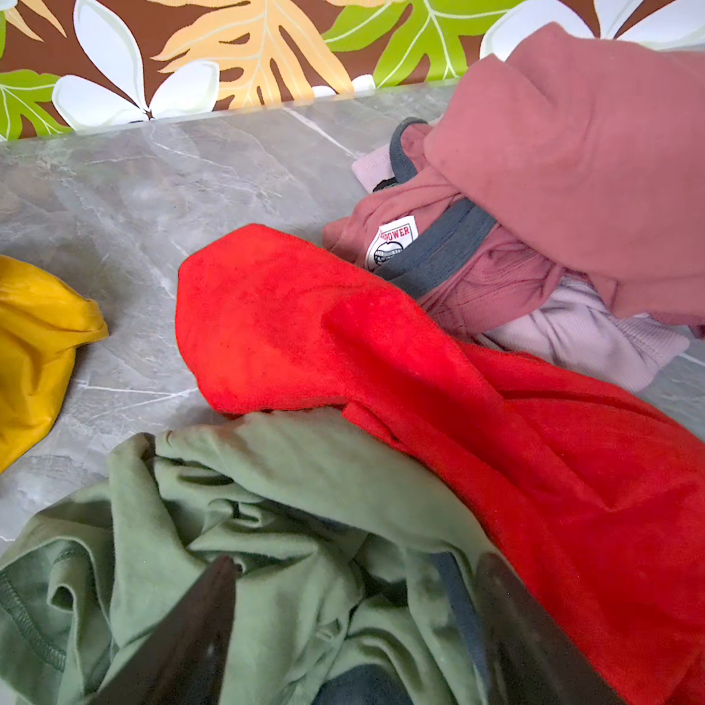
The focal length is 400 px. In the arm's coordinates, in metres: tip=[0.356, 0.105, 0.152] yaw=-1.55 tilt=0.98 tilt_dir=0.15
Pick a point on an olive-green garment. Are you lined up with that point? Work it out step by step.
Olive-green garment: at (285, 490)
Spot straight below the gripper: (397, 580)
Offset right in the picture ≈ -0.044 m
Offset up in the picture ≈ 0.034 m
Picture right, in the arm's axes = (cos(yaw), sin(yaw)) = (cos(-1.55), sin(-1.55)) = (0.021, -1.000)
Picture up, in the arm's axes = (-sin(yaw), cos(yaw)) = (1.000, 0.021)
Move = offset right * picture right + offset up * picture up = -0.044 * (0.021, -1.000) + 0.034 * (1.000, 0.021) = (0.033, 0.045) m
New position = tip + move = (0.356, 0.105) + (0.033, 0.045) = (0.389, 0.150) m
Distance to move = sqrt(0.033^2 + 0.045^2) = 0.056 m
Lined up (within 0.02 m)? 0.056 >= 0.02, so no
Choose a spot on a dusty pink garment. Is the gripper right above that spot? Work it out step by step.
Dusty pink garment: at (657, 167)
Spot straight below the gripper: (397, 580)
Offset right in the picture ≈ 0.157 m
Offset up in the picture ≈ 0.181 m
Picture right, in the arm's axes = (cos(yaw), sin(yaw)) = (cos(-1.55), sin(-1.55)) = (0.021, -1.000)
Picture up, in the arm's axes = (-sin(yaw), cos(yaw)) = (1.000, 0.021)
Move = offset right * picture right + offset up * picture up = 0.157 * (0.021, -1.000) + 0.181 * (1.000, 0.021) = (0.184, -0.153) m
New position = tip + move = (0.356, 0.105) + (0.184, -0.153) = (0.540, -0.048) m
Distance to move = sqrt(0.184^2 + (-0.153)^2) = 0.239 m
Lined up (within 0.02 m)? 0.239 >= 0.02, so no
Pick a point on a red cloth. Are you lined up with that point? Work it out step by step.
Red cloth: at (621, 517)
Spot straight below the gripper: (397, 580)
Offset right in the picture ≈ 0.096 m
Offset up in the picture ≈ 0.020 m
Picture right, in the arm's axes = (cos(yaw), sin(yaw)) = (cos(-1.55), sin(-1.55)) = (0.021, -1.000)
Picture up, in the arm's axes = (-sin(yaw), cos(yaw)) = (1.000, 0.021)
Move = offset right * picture right + offset up * picture up = 0.096 * (0.021, -1.000) + 0.020 * (1.000, 0.021) = (0.022, -0.096) m
New position = tip + move = (0.356, 0.105) + (0.022, -0.096) = (0.378, 0.009) m
Distance to move = sqrt(0.022^2 + (-0.096)^2) = 0.098 m
Lined up (within 0.02 m)? 0.098 >= 0.02, so no
